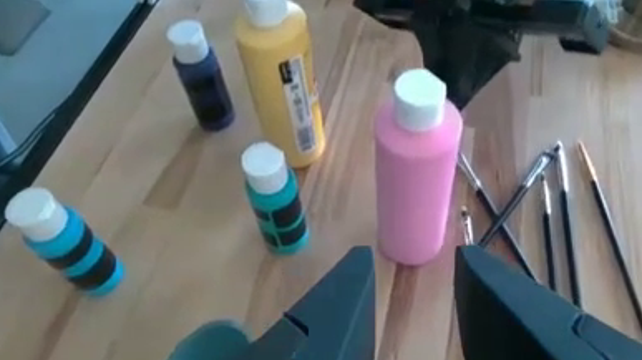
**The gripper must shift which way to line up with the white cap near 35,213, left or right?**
Going by the photo, left.

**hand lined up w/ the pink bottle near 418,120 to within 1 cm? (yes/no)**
no

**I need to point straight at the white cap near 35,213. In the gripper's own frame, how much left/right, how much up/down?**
It's 21.1 cm left and 7.8 cm down.

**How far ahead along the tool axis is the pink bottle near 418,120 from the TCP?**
The pink bottle near 418,120 is 17.8 cm ahead.

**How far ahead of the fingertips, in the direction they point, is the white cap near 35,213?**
That'd be 19.2 cm.

